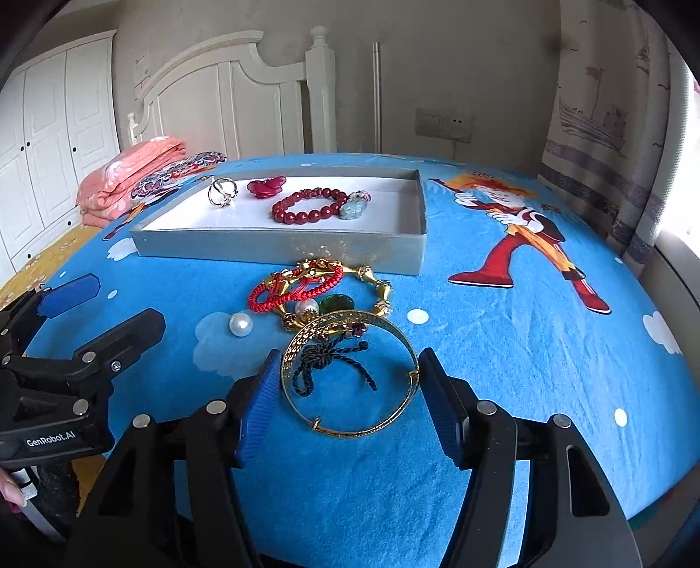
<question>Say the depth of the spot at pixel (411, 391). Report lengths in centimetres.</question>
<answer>Somewhere near 11.3 centimetres.</answer>
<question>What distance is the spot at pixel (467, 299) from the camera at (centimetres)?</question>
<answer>Approximately 16.3 centimetres.</answer>
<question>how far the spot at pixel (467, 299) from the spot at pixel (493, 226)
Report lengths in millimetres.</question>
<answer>They're about 131 millimetres apart.</answer>
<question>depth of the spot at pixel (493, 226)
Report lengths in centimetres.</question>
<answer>Roughly 24.6 centimetres from the viewpoint.</answer>
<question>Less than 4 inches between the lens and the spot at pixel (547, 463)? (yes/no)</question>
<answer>yes</answer>
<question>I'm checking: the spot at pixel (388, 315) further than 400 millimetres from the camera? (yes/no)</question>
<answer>no</answer>
